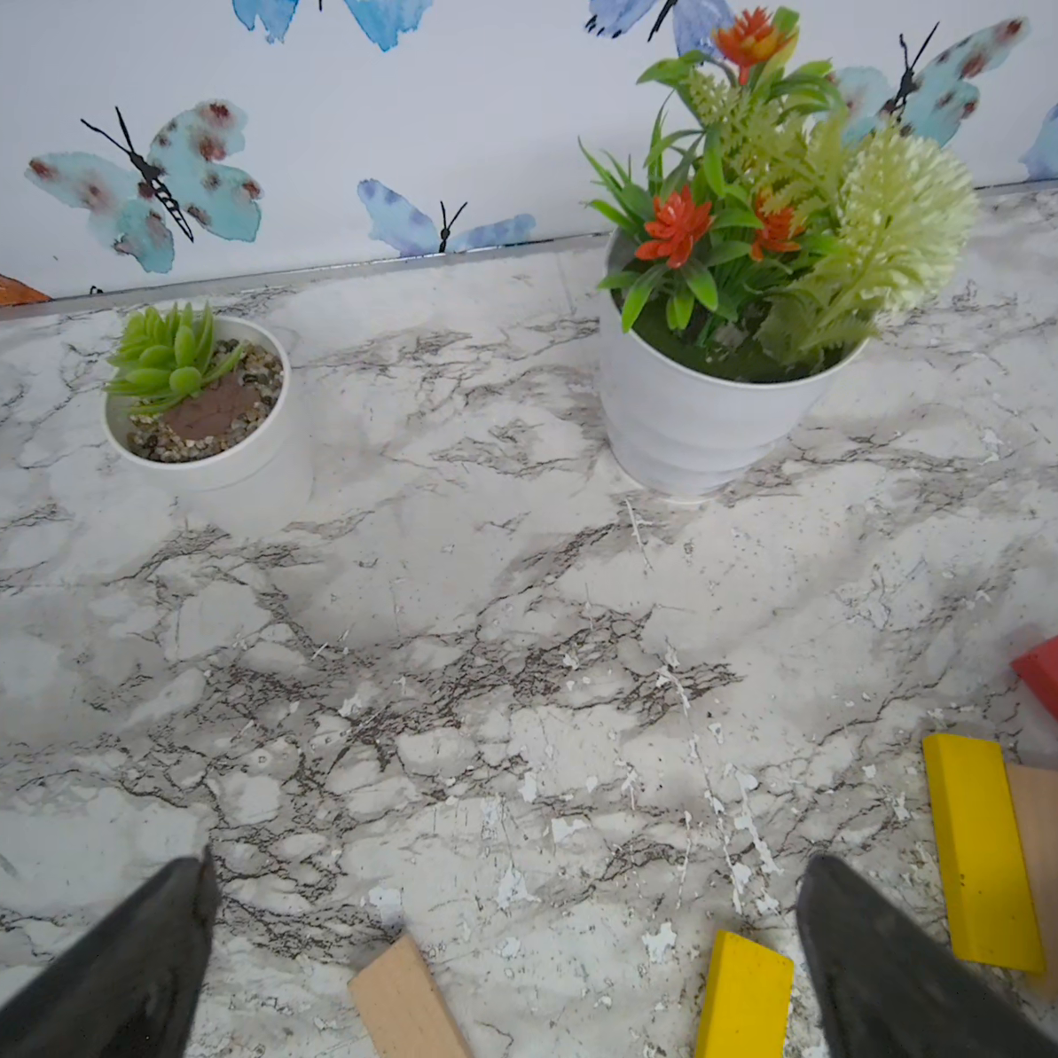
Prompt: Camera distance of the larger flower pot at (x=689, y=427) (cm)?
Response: Roughly 29 cm.

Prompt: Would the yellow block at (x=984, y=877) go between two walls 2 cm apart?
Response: No.

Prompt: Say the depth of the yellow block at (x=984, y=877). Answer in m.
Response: Roughly 0.27 m.

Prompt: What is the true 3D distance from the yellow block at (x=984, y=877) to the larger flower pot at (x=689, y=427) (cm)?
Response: Roughly 23 cm.

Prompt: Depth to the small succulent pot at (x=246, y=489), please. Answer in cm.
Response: Roughly 31 cm.

